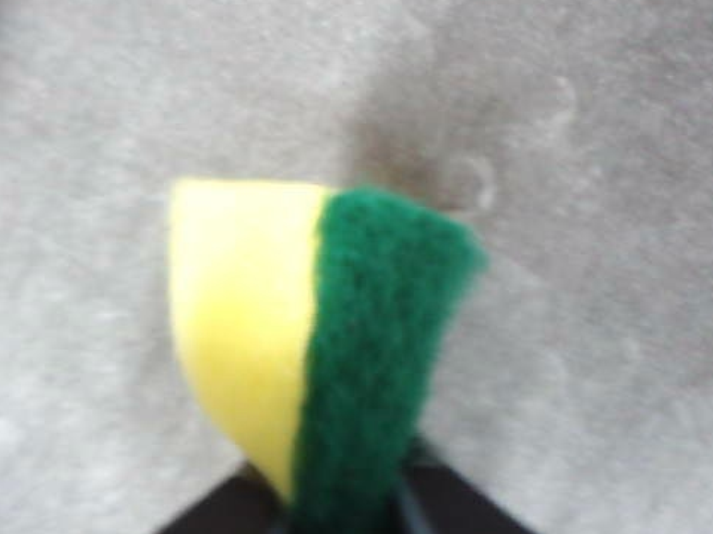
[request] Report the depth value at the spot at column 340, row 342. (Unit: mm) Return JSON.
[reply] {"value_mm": 98}
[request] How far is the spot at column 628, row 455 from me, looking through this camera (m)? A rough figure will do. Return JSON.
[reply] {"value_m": 0.15}
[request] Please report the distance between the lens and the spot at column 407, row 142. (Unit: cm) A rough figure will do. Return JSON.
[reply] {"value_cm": 14}
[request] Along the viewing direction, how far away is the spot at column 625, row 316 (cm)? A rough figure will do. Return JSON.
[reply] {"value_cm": 14}
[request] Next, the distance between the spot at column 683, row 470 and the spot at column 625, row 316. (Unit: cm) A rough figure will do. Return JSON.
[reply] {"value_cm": 4}
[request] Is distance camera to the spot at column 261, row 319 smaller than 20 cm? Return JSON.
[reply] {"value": true}
